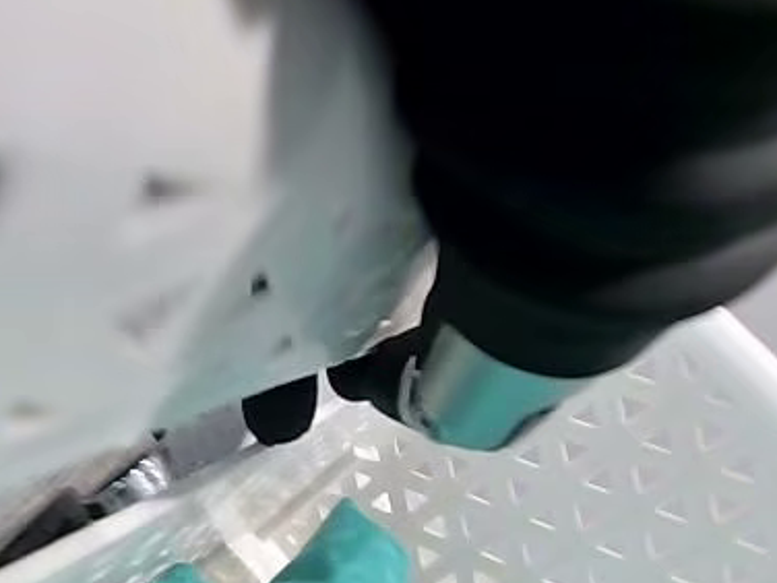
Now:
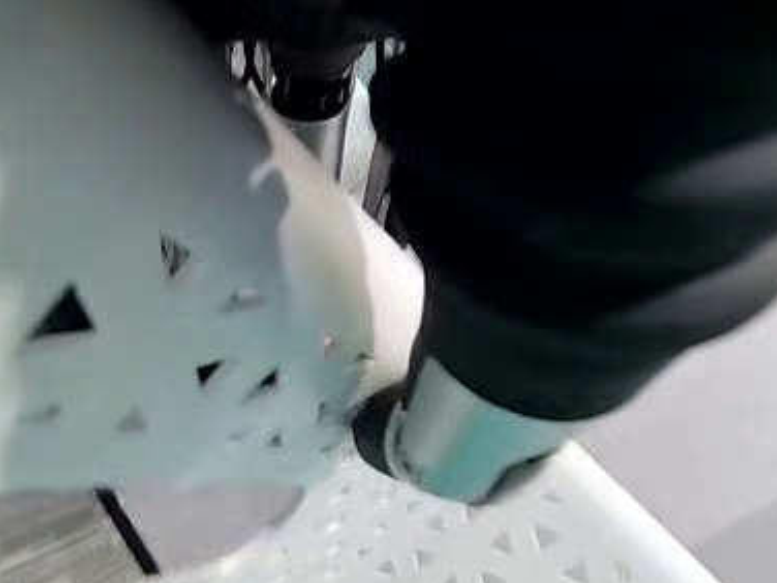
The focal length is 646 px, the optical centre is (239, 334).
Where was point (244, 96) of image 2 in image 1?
moved
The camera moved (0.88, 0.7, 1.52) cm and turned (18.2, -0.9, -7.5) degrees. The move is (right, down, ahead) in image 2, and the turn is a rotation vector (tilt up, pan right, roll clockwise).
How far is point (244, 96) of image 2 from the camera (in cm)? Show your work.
Same point in image 1: it moved, so can't triangulate
Depth: about 6.1 cm
